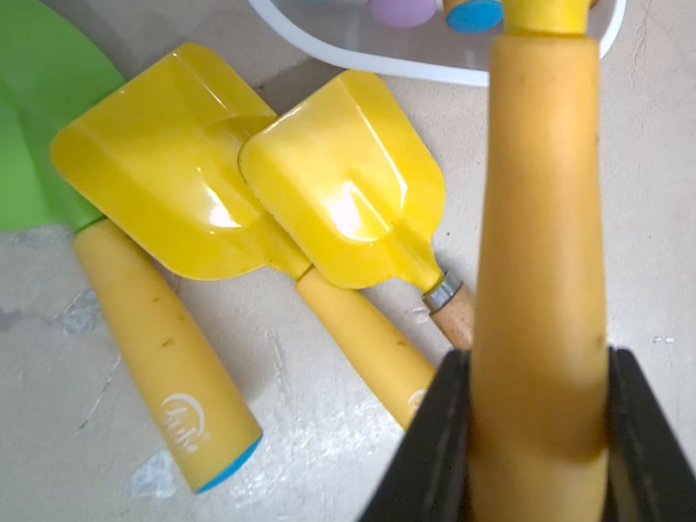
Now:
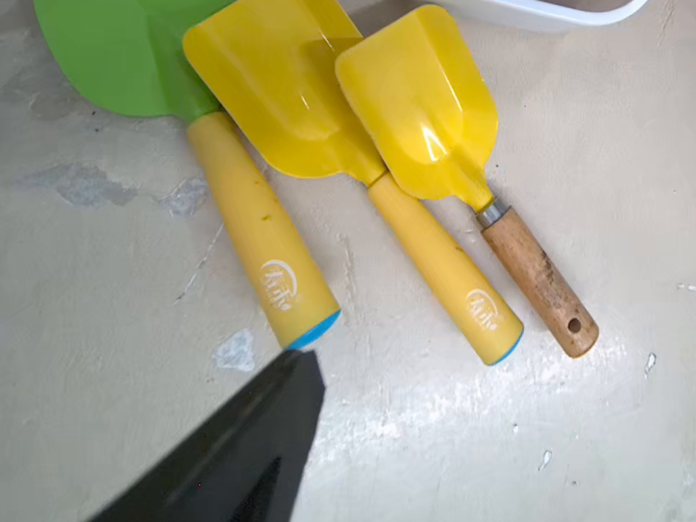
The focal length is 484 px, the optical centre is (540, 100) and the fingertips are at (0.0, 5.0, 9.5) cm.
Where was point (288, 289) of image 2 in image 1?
[194, 428]
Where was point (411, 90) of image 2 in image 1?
[341, 164]
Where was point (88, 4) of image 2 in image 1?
out of view
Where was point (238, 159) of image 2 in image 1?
[134, 272]
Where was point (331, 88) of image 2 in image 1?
[243, 175]
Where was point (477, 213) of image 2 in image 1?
[424, 295]
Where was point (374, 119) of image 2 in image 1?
[293, 211]
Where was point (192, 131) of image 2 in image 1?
[79, 243]
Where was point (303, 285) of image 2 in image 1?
[212, 418]
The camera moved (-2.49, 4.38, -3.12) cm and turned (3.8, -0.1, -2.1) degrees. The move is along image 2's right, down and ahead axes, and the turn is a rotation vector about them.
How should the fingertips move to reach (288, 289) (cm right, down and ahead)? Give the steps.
Same point in image 1: (194, 428)
Lens distortion: small
With the camera's turn undone = (194, 428) rotated by (-3.8, 0.1, 2.1) degrees = (166, 463)
Disparity in y = 463 - 289 = 174 px
Pixels from centre = 463 - 100 = 363 px
Depth = (focal length × move down - pixels from centre × move ahead) / disparity = (484 × 4.38 - 363 × (-3.12)) / 174 = (2119.92 - (-1132.56)) / 174 = 3252.48 / 174 = 18.7 cm
Right of the camera ≈ -9.7 cm
Down from the camera ≈ 6.9 cm
Offset = (right, down, depth) - fingertips = (-9.7, 6.9, 18.7) - (0.0, 5.0, 9.5) = (-9.7, 1.9, 9.2) cm
Would the fingertips close on that exact spot? no
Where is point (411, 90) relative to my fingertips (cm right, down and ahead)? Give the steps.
Same point in image 1: (341, 164)
Lens distortion: small
With the camera's turn undone = (341, 164) rotated by (-3.8, 0.1, 2.1) degrees = (337, 189)
Disparity in y = 189 - 90 = 99 px
Pixels from centre = 189 - 100 = 89 px
Depth = (focal length × move down - pixels from centre × move ahead) / disparity = (484 × 4.38 - 89 × (-3.12)) / 99 = (2119.92 - (-277.68)) / 99 = 2397.6 / 99 = 24.2 cm
Right of the camera = (x - centre x) × depth / focal length = (411 - 540) × 24.2 / 484 = -6.4 cm
Down from the camera = (y - centre y) × depth / focal length = (90 - 100) × 24.2 / 484 = -0.5 cm
Offset = (right, down, depth) - fingertips = (-6.4, -0.5, 24.2) - (0.0, 5.0, 9.5) = (-6.4, -5.5, 14.7) cm
Would the fingertips close on that exact spot? no
